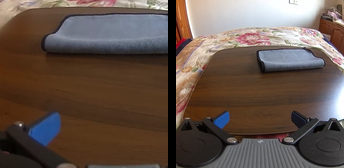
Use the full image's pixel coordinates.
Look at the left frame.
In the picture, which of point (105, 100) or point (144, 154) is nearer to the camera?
point (144, 154)

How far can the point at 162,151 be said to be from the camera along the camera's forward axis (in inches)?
8.17

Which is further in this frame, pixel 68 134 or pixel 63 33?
pixel 63 33

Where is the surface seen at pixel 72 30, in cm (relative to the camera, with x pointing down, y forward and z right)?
(-12.2, 43.6, -2.9)

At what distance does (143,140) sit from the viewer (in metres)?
0.226

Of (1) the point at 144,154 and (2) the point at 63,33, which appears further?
(2) the point at 63,33

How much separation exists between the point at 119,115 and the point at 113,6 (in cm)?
42.5

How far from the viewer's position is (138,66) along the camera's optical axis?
321 mm

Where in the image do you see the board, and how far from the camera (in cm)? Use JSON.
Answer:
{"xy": [109, 94], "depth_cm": 29.1}

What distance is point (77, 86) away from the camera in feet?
1.034

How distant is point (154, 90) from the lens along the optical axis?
0.912ft

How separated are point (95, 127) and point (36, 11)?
503mm

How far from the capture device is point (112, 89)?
296 millimetres

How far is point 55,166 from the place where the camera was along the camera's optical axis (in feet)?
0.205

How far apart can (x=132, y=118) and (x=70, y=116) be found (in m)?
0.088

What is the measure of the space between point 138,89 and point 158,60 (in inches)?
3.15

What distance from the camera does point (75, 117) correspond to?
0.890 ft

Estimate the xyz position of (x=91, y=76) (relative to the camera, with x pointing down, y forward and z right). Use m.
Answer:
(-0.013, 0.327, 0.013)
